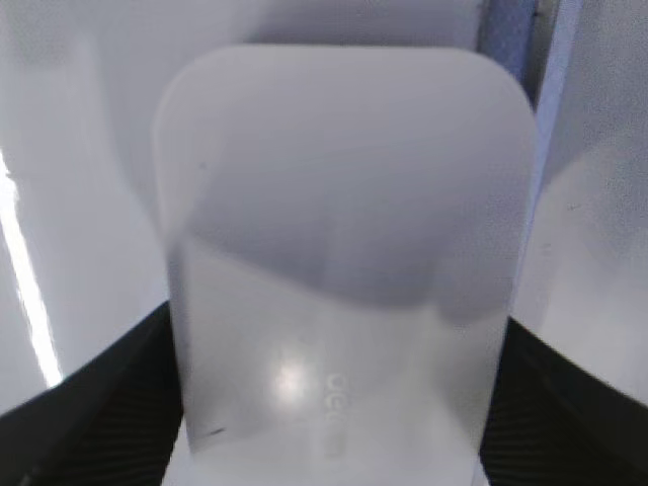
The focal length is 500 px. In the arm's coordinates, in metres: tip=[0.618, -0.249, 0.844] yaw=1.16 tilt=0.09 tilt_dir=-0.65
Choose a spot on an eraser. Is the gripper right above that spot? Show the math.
Eraser: pixel (344, 203)
Where the gripper would land: (321, 328)
Gap right in the image: about 0.004 m
Gap up in the image: about 0.042 m
Image right, in the arm's axes = (cos(yaw), sin(yaw)) = (cos(1.16), sin(1.16)) = (0.399, 0.917)
Image up, in the arm's axes = (-sin(yaw), cos(yaw)) = (-0.917, 0.399)
Move = gap right * image right + gap up * image up = 0.004 * (0.399, 0.917) + 0.042 * (-0.917, 0.399) = (-0.037, 0.020) m
Target = tip + move = (0.618, -0.249) + (-0.037, 0.020) = (0.581, -0.229) m
Distance to move = sqrt((-0.037)^2 + 0.020^2) = 0.042 m
Lined up (within 0.02 m)? 0.042 >= 0.02, so no
